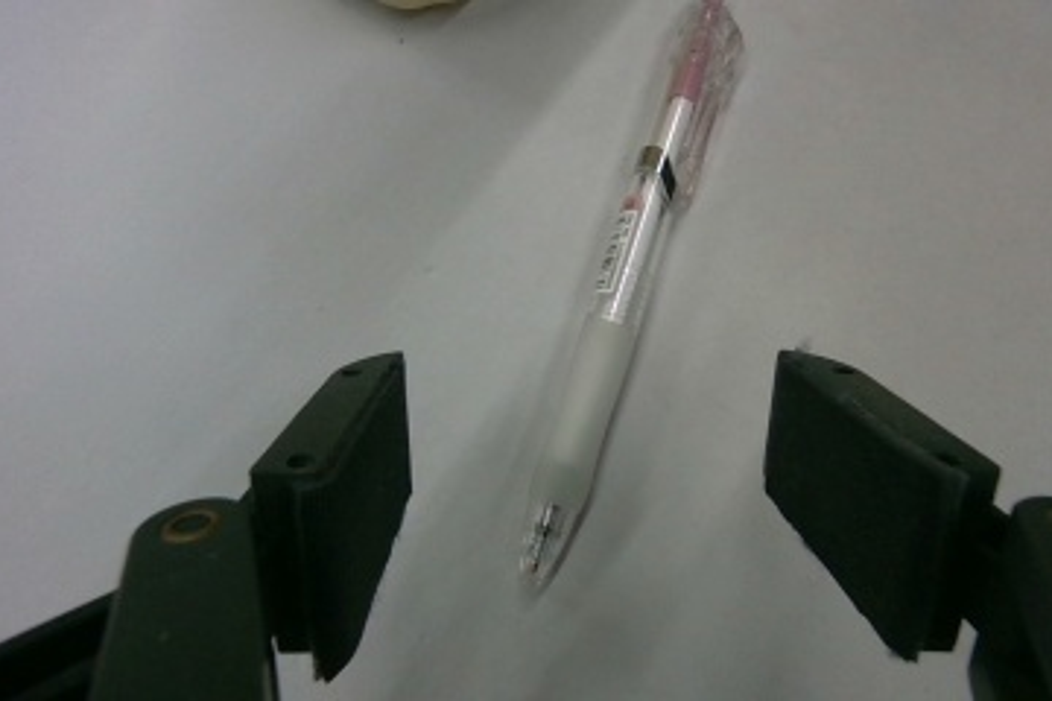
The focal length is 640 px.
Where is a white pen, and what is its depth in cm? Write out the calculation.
Position in the image: (667, 167)
Endpoints: (596, 281), (648, 300)
Size in pixels = sqrt((648 - 596)^2 + (300 - 281)^2) = 55 px
Actual size: about 1.2 cm
Depth = focal length * actual size / size in pixels = 640 * 1.2 / 55 = 14.0 cm
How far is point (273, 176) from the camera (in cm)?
15.5
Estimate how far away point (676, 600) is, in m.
0.13
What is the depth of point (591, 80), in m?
0.16
